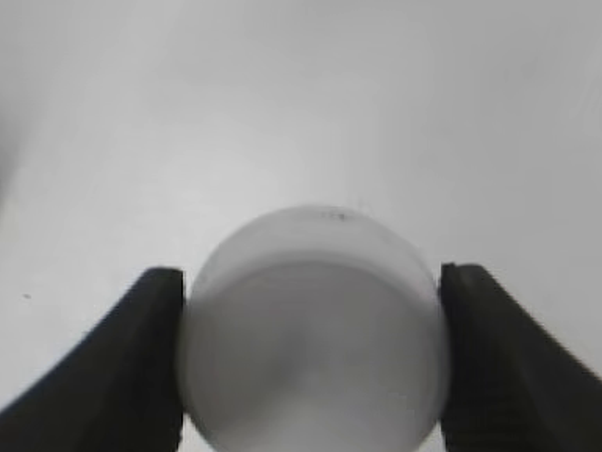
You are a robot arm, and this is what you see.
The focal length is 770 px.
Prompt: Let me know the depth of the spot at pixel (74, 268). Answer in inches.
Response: 11.6 in

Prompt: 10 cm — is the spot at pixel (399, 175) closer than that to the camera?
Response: no

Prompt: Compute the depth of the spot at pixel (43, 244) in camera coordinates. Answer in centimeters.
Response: 29.2 cm

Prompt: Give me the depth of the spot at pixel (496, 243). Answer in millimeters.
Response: 291 mm

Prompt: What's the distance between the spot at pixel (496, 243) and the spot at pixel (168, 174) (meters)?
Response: 0.126 m

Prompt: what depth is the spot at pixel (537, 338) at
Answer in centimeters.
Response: 9.5 cm

